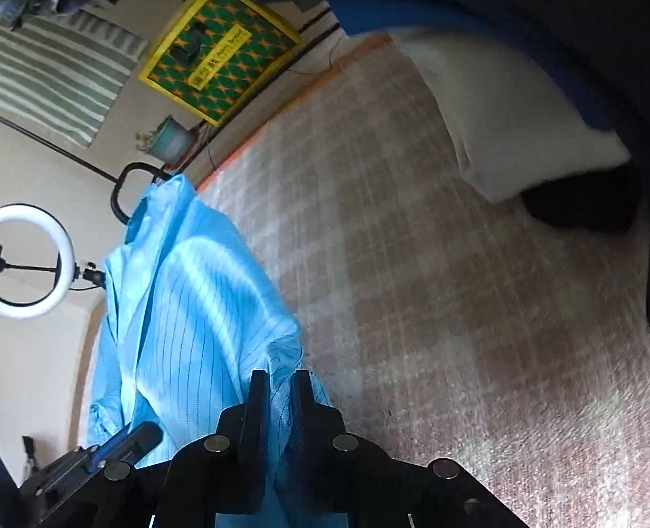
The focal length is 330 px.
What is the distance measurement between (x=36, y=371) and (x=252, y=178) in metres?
2.775

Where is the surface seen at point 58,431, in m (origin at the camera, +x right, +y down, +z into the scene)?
(-2.057, 1.273, 1.634)

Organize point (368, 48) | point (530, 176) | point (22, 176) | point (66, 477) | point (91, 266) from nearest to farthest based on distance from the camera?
point (530, 176), point (66, 477), point (368, 48), point (91, 266), point (22, 176)

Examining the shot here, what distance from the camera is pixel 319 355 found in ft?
0.469

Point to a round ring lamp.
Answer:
[18,261]

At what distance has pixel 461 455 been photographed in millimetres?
86

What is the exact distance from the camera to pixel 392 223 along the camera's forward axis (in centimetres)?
14.9

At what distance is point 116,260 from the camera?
402mm

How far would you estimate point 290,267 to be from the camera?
7.28 inches

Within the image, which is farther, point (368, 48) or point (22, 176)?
point (22, 176)

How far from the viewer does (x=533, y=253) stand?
0.327 feet

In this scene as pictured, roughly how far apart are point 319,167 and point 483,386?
16.6 centimetres

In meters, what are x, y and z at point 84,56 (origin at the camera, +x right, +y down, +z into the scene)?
(-0.620, -0.605, 0.569)

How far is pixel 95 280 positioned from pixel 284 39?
2.227 feet

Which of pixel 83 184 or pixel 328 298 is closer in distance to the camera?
pixel 328 298

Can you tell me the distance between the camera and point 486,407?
8.9 cm

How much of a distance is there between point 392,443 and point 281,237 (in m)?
0.141

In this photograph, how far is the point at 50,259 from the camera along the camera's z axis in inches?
65.97
